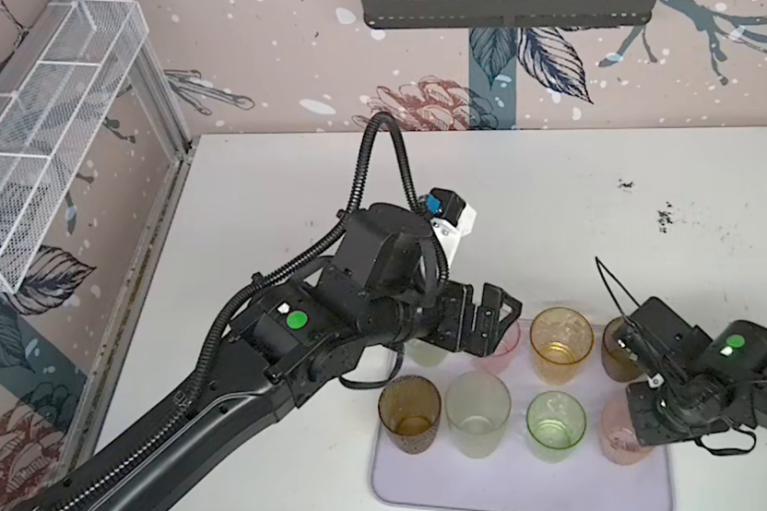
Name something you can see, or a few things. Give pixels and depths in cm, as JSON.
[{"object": "yellow faceted glass", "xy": [558, 341], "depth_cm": 94.1}, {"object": "olive amber textured glass", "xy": [410, 409], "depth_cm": 85.4}, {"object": "tall pale green glass", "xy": [477, 402], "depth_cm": 81.6}, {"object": "small bright green glass", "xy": [556, 421], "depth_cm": 87.4}, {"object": "lavender plastic tray", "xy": [515, 434], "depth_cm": 87.8}]
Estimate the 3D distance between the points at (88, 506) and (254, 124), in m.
0.90
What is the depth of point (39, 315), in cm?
88.4
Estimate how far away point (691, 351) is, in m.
0.64
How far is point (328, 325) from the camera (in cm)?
51.0
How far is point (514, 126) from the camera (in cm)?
125.1
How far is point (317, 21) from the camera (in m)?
1.09
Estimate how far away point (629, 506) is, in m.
0.82
